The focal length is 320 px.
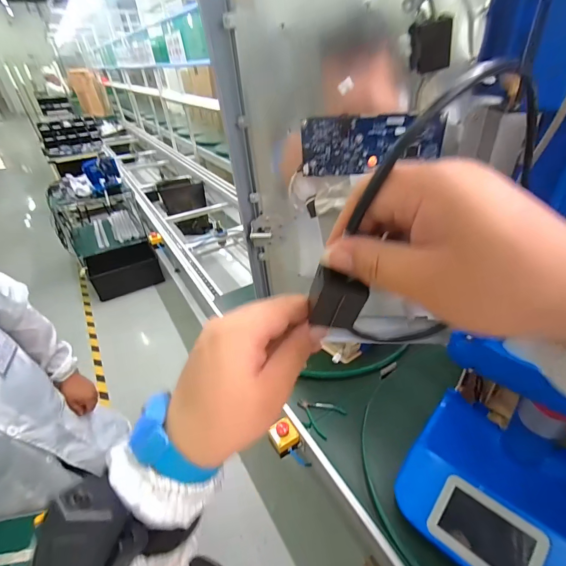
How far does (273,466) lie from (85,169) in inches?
92.24

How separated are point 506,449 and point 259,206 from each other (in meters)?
0.679

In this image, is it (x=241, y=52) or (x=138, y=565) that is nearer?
(x=138, y=565)

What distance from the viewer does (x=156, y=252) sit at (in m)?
2.530

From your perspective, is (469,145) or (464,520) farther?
(464,520)

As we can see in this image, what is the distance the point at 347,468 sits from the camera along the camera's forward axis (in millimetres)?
833

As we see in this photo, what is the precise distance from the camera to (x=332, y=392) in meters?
0.997

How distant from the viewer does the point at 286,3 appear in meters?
0.342

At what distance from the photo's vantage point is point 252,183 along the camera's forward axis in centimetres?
46.6

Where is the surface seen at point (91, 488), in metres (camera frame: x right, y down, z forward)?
(-0.102, 0.111, 0.174)

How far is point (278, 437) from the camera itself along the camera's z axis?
925 millimetres

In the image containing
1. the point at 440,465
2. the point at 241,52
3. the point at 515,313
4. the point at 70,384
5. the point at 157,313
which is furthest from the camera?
the point at 157,313

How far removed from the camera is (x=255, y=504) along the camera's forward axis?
1.275 meters

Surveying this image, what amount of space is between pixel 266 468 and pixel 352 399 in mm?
654

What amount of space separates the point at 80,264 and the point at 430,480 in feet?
8.747

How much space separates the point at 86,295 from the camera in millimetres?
2439

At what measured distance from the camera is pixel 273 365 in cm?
21.1

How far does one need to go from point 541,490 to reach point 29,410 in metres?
1.073

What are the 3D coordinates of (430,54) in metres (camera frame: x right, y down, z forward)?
(0.148, -0.225, 0.323)

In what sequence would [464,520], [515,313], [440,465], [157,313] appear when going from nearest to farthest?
1. [515,313]
2. [440,465]
3. [464,520]
4. [157,313]

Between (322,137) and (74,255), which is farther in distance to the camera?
(74,255)

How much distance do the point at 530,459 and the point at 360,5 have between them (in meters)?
0.791

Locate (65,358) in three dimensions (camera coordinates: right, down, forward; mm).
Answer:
(-577, 203, 884)
